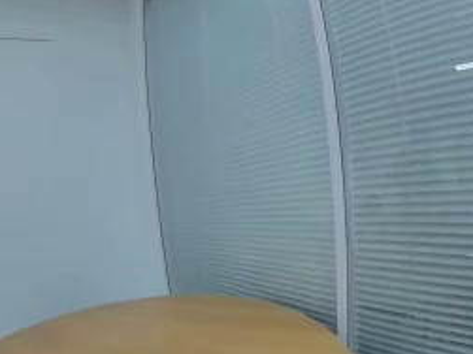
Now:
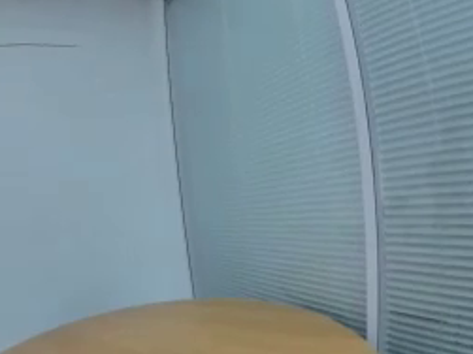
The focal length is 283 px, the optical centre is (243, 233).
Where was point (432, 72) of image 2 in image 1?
[403, 74]
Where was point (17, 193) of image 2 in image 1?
out of view
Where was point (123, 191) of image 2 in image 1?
[99, 188]
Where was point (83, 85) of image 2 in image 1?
[60, 80]
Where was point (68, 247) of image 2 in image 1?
[44, 245]
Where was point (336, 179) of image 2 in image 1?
[309, 178]
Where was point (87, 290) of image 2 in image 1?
[63, 289]
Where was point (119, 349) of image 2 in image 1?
[95, 346]
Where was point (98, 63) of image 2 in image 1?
[76, 57]
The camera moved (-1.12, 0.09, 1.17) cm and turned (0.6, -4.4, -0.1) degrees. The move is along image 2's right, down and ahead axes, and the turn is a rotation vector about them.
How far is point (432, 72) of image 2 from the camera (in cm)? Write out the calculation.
Same point in image 1: (403, 74)
Lens distortion: too large to triangulate
Depth by eye ~ 50.9 cm
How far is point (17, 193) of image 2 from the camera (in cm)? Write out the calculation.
Same point in image 1: out of view, so can't triangulate
Depth by eye ~ 124.3 cm
